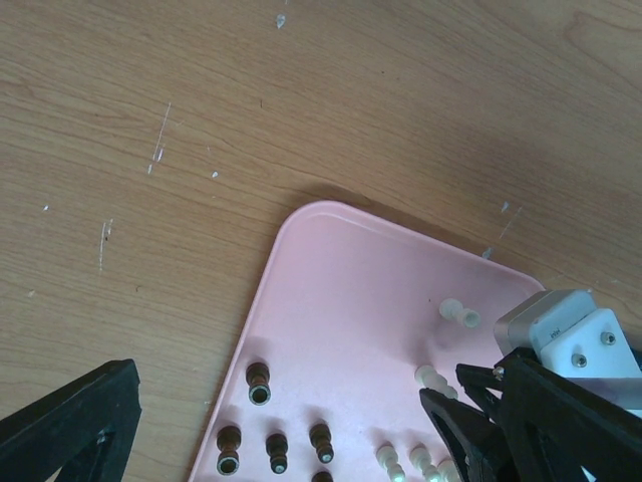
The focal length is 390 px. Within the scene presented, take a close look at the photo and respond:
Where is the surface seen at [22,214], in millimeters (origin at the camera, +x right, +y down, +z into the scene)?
(-180, -18, 237)

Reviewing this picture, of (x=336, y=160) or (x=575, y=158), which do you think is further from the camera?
(x=575, y=158)

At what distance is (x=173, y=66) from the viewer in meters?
0.243

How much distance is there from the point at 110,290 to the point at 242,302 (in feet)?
0.276

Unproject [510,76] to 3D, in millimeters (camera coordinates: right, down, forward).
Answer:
(141, -121, 284)

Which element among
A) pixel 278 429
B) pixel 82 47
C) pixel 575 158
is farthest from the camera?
pixel 575 158

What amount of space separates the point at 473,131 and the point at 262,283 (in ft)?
0.612

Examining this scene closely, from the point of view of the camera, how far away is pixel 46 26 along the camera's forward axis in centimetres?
22.8

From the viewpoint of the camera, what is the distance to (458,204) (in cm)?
28.8

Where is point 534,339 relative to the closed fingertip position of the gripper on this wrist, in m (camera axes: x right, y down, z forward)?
(0.089, 0.005, 0.065)

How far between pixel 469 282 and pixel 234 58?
228 millimetres

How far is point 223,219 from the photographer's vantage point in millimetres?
259

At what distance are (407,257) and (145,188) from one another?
0.601 ft

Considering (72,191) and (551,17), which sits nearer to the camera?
(72,191)

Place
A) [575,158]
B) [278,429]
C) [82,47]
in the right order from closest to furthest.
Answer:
[82,47]
[278,429]
[575,158]

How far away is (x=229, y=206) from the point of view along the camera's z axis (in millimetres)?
259

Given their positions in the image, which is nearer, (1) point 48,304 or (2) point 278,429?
(1) point 48,304

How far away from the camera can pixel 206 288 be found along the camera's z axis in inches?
10.32

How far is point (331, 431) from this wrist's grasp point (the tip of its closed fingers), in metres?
0.219

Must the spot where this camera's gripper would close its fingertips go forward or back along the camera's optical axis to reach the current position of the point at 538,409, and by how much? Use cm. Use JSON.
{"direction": "back", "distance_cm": 1.7}

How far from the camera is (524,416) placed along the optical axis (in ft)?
0.275

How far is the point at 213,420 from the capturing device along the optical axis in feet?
0.863

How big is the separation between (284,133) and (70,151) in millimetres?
132

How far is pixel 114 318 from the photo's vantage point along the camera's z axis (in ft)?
0.833

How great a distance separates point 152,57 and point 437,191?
209 mm

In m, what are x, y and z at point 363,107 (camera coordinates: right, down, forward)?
(0.032, -0.092, 0.267)

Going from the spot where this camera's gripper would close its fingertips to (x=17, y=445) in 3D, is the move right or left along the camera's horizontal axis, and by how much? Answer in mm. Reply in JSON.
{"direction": "left", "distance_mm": 46}
